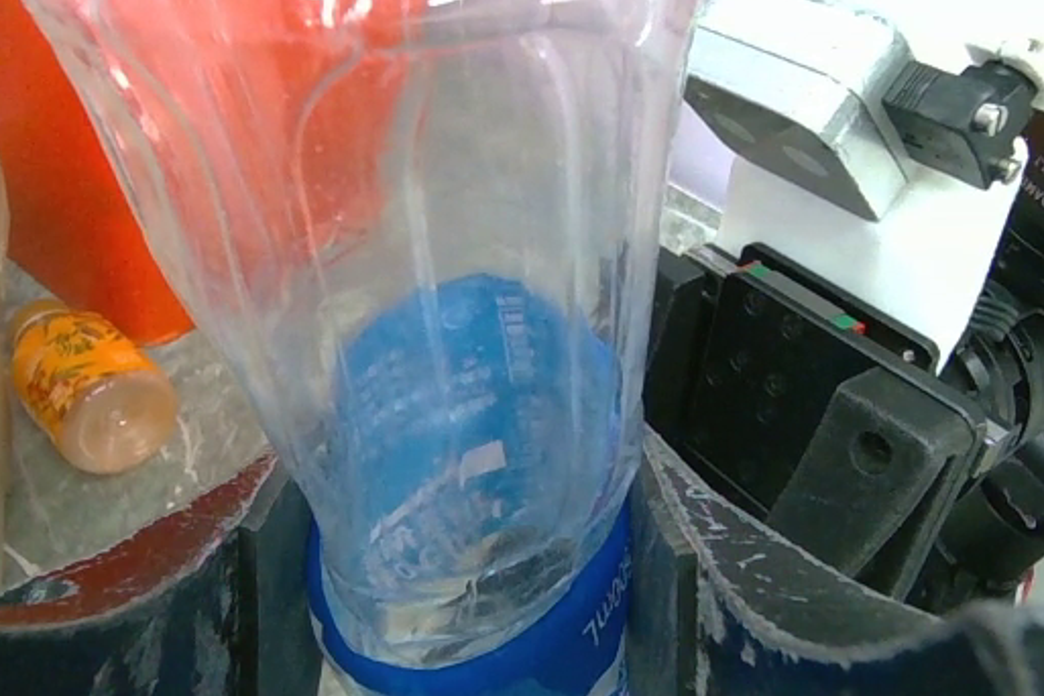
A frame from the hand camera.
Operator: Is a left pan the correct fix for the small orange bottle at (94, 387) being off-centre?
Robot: yes
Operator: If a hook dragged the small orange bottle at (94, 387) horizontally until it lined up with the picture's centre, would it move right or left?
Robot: right
